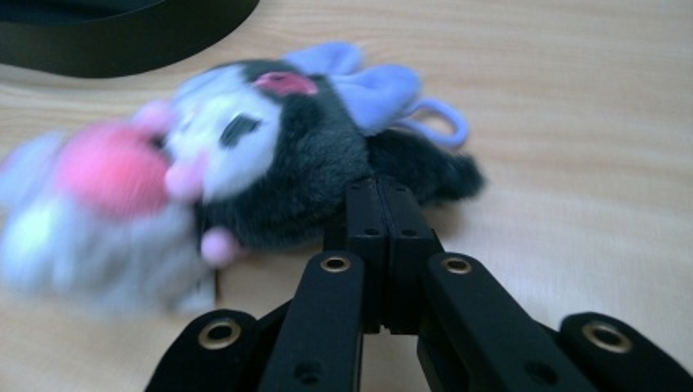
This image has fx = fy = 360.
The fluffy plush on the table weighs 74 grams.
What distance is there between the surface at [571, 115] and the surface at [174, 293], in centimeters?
16.8 centimeters
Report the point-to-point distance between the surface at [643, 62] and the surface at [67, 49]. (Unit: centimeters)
27.2 centimeters
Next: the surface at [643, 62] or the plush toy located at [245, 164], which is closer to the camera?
the plush toy located at [245, 164]
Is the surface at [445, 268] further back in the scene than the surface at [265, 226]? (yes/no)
no
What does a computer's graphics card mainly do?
Renders images for the display
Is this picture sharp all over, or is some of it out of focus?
Partly blurry, especially the left side
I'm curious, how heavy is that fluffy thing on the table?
The plush weighs 74 grams.
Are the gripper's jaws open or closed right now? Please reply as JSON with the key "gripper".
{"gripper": "closed"}
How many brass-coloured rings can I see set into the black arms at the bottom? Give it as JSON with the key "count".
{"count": 4}
